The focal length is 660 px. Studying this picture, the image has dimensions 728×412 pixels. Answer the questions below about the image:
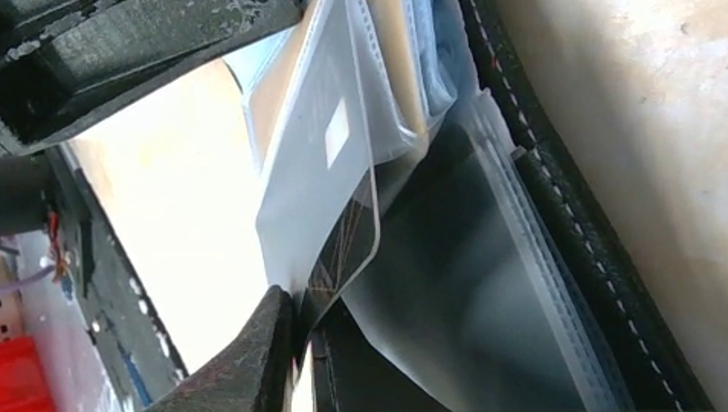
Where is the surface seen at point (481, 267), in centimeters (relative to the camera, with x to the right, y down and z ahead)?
(2.0, 1.1, 11.8)

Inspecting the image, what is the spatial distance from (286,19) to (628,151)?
0.084 m

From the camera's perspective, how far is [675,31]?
92mm

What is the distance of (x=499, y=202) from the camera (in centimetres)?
10.9

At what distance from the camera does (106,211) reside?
40.3 centimetres

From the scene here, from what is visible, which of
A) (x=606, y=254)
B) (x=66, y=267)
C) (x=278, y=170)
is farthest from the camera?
(x=66, y=267)

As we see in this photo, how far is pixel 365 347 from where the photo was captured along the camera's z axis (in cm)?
10.5

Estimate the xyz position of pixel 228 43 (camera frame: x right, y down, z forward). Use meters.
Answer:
(-0.032, -0.039, 0.155)

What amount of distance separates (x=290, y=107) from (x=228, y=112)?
0.074m

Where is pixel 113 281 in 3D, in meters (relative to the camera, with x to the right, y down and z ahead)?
(-0.158, 0.048, 0.406)

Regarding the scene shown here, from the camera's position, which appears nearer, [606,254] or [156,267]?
[606,254]

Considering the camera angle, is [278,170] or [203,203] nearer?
[278,170]

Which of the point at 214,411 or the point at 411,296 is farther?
the point at 411,296

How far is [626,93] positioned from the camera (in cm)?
10.0

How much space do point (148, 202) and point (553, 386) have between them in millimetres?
253

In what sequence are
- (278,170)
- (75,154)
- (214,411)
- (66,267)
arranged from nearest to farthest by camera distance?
(214,411) → (278,170) → (75,154) → (66,267)

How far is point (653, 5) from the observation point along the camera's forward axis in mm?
94

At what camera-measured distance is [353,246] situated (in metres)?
0.116

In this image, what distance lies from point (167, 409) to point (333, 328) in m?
0.040

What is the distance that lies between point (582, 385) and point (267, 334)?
0.164 ft

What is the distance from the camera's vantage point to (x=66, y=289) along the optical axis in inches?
21.50

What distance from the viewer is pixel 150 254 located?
335 millimetres
